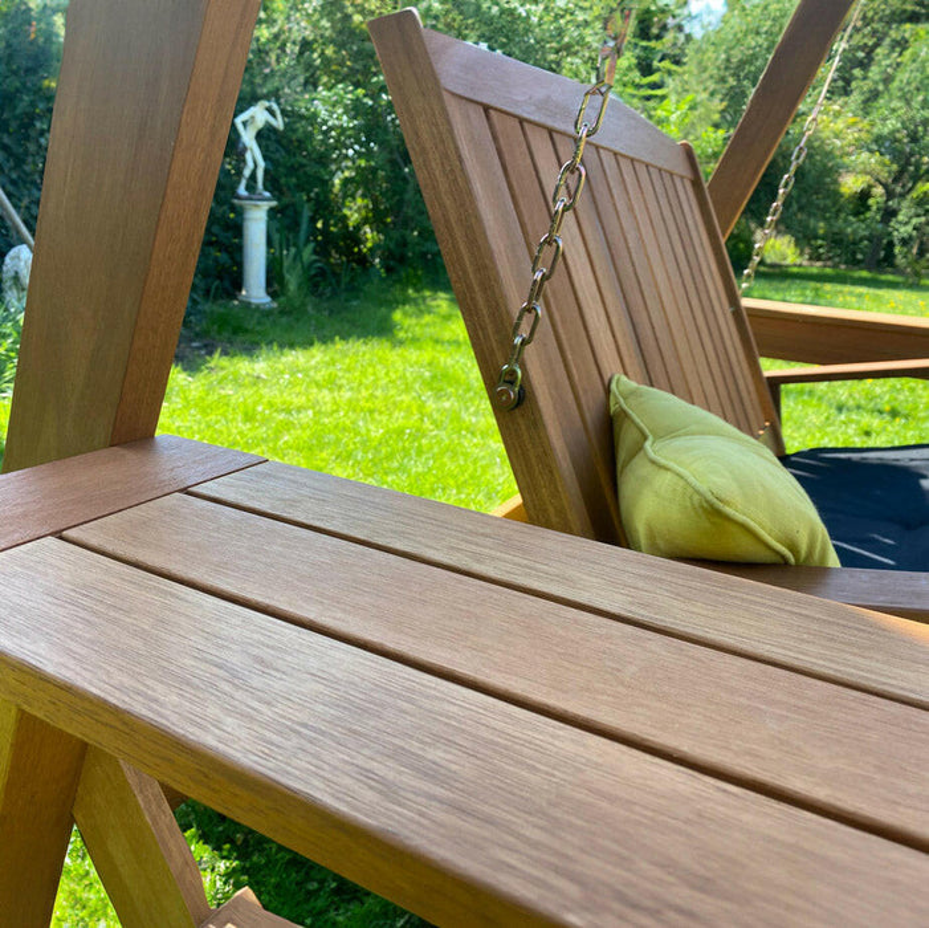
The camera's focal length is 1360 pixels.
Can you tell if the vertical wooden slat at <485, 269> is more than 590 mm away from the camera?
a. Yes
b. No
a. Yes
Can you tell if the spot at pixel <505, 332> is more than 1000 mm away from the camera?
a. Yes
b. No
a. Yes
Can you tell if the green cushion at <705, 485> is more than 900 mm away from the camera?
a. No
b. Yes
b. Yes
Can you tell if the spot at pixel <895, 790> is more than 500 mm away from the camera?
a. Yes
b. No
a. Yes
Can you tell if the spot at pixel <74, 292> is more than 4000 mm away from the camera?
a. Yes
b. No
b. No
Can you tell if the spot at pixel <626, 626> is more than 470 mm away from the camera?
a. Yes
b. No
a. Yes
